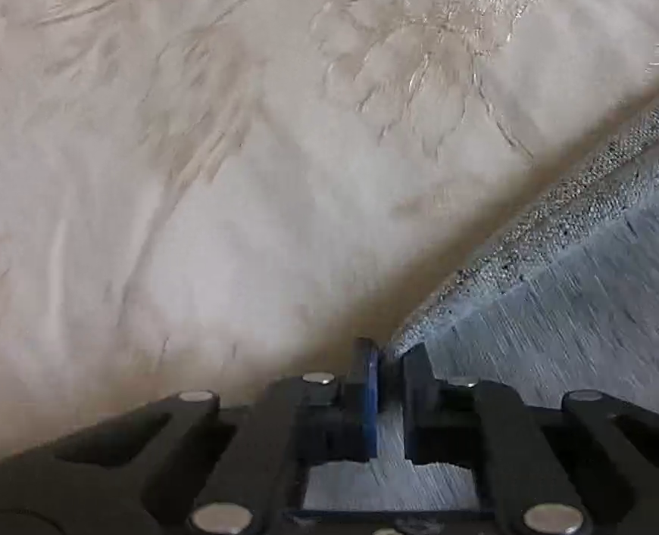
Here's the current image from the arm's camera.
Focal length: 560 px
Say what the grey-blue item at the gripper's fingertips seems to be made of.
It seems to be made of woven fabric.
Give me the depth of the point at (412, 74). Give it in m.
0.179
What's the camera depth reading for the embroidered cream bedspread at pixel (223, 25)? Give it in m.
0.201
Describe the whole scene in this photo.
A black gripper with round silver-coloured fasteners reaches in from the bottom of the view, its two fingers at the edge of a grey-blue cloth. The cloth has a thick, textured hem and fills the lower right. Behind it is a cream, slightly wrinkled fabric with raised floral-looking patterns near the top.
